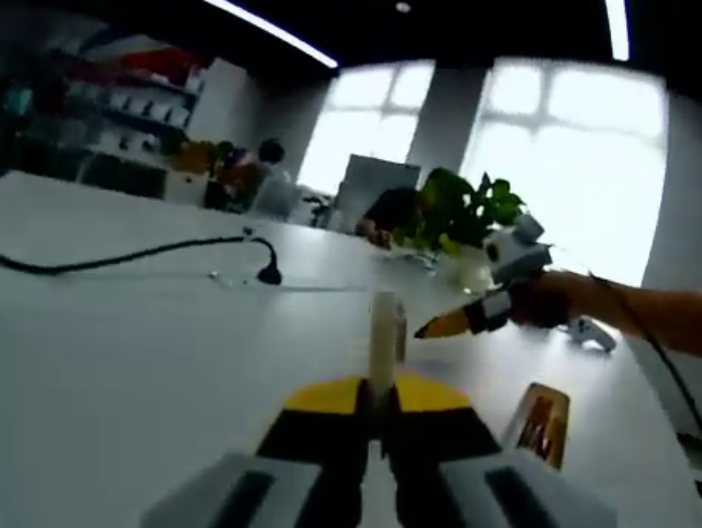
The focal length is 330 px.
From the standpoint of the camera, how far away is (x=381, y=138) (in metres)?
3.285

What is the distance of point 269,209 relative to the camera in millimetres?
2570

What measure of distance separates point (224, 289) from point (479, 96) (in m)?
2.908

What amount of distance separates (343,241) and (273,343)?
0.904 meters

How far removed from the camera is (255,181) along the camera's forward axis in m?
2.498

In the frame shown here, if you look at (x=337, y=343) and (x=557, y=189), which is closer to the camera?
(x=337, y=343)

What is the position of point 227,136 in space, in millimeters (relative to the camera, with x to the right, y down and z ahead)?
(-1919, -1882, 4394)

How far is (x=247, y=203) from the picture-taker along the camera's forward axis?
8.260 feet

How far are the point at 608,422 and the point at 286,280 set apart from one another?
494 millimetres

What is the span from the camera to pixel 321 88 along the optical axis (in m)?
4.013

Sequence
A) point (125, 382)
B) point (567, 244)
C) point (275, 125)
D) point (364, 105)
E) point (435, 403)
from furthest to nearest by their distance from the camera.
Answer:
1. point (275, 125)
2. point (364, 105)
3. point (567, 244)
4. point (125, 382)
5. point (435, 403)

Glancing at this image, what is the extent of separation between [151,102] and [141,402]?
4708mm

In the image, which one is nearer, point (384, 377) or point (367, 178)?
point (384, 377)

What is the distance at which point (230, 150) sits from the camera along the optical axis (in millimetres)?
3140

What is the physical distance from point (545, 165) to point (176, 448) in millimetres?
2670

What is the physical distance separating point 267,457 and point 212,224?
75.2 centimetres

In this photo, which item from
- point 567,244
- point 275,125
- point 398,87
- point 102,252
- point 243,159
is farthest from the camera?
point 275,125

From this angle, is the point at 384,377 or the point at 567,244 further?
the point at 567,244

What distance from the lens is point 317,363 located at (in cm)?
28.4

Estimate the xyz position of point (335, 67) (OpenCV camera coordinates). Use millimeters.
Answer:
(-250, -2545, 3652)

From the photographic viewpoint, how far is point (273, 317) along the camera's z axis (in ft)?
1.158

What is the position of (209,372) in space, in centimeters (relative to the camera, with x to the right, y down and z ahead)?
(-10.6, 8.2, 21.4)

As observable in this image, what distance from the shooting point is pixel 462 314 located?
1.067ft
